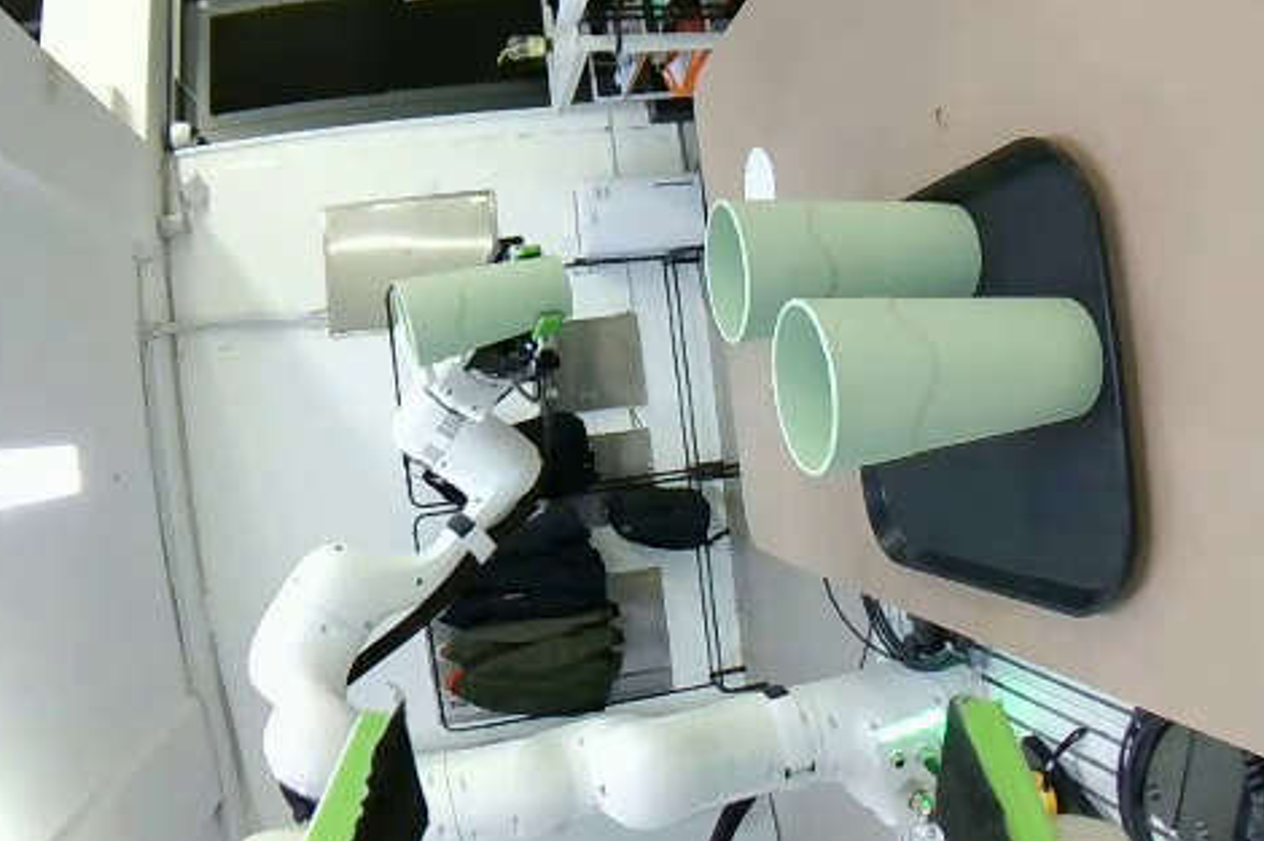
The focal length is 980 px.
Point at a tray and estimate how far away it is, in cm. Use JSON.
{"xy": [1020, 514], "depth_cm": 57.6}
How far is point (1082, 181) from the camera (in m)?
0.45
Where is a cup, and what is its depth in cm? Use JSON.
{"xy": [783, 251], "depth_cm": 53.6}
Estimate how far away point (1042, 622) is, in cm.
56.2
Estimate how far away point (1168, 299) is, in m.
0.42
